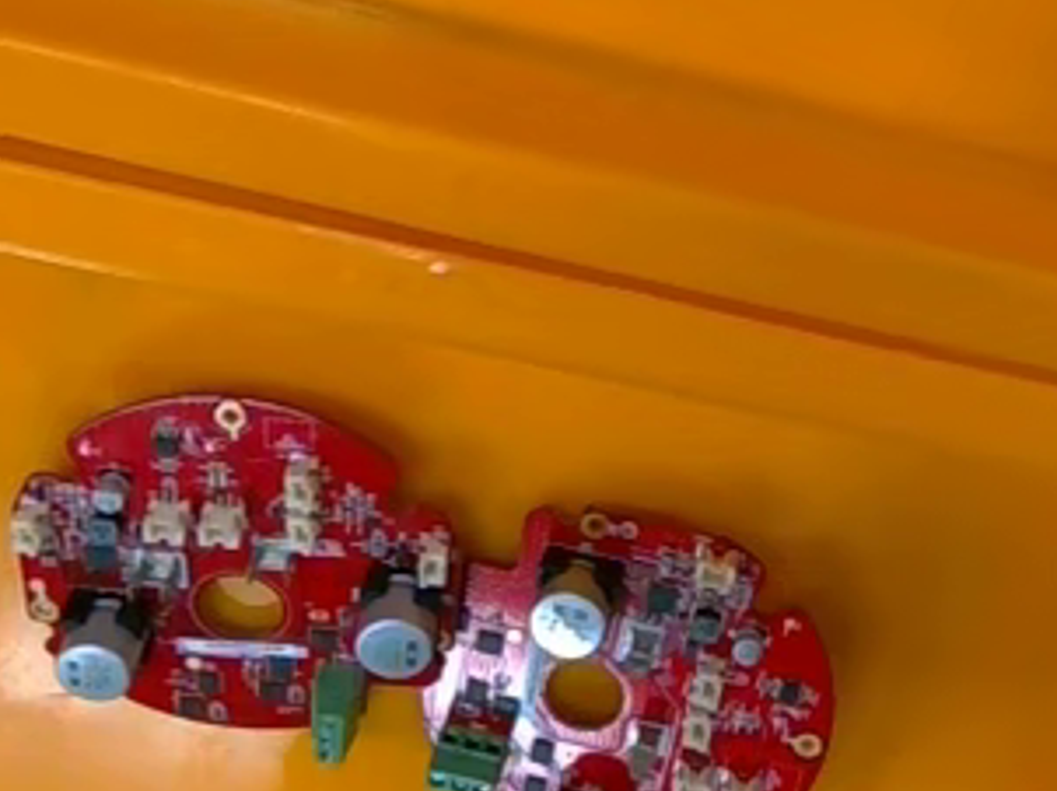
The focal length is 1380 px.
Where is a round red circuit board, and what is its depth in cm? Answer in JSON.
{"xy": [180, 498], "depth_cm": 27.6}
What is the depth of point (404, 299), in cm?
20.7
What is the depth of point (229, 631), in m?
0.300
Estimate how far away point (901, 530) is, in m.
0.294
